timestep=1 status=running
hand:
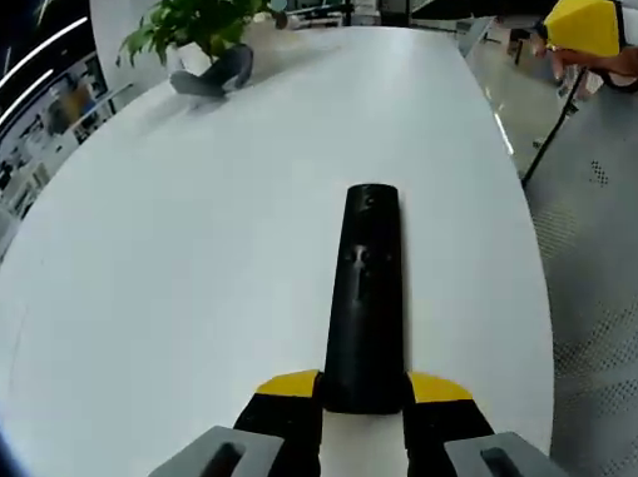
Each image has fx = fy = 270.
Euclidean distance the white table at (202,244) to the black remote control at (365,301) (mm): 138
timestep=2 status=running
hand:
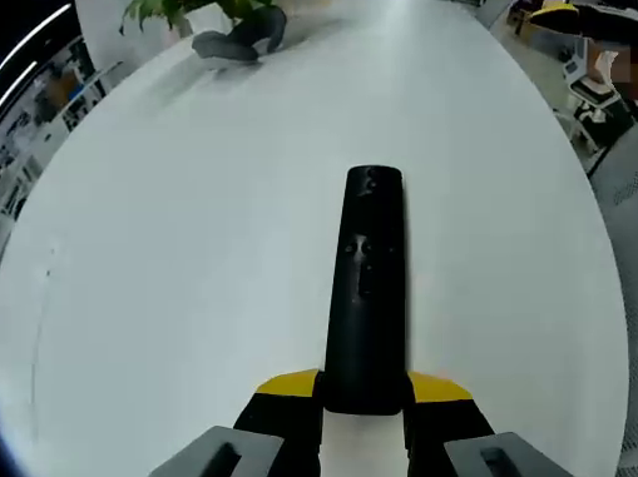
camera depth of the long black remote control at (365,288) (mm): 116
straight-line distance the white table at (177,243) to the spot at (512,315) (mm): 231
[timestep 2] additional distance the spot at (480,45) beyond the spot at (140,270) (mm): 179
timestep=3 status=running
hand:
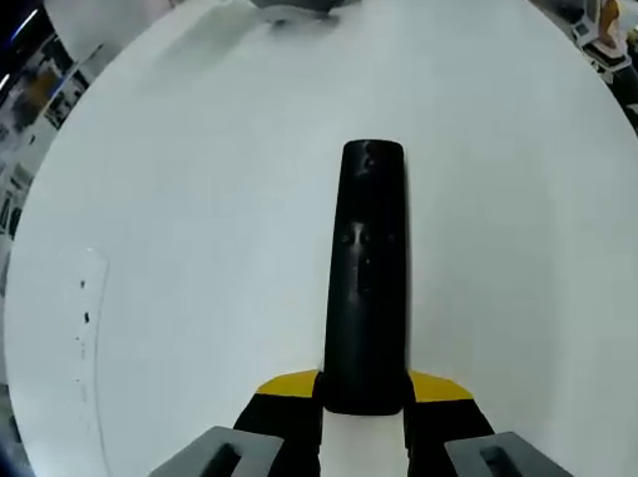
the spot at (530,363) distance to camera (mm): 101
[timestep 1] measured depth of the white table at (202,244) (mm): 194
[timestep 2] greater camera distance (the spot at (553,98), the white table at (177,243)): spot at (553,98)
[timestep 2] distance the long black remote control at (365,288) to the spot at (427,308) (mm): 43
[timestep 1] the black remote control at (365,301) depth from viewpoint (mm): 118
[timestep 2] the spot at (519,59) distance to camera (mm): 2046
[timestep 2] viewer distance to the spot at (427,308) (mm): 132
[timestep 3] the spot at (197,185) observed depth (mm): 182
